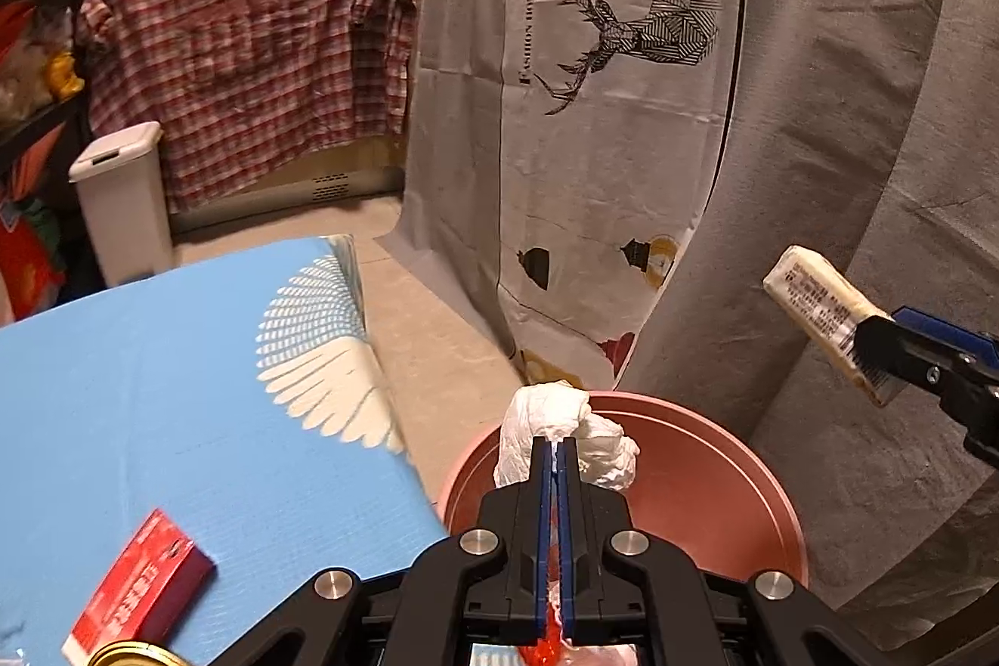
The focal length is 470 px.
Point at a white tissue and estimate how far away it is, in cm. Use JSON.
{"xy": [552, 413], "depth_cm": 13.4}
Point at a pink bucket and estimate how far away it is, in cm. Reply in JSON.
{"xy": [703, 490], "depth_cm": 36.0}
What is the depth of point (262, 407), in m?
0.246
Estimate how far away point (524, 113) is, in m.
0.509
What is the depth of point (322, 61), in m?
0.830
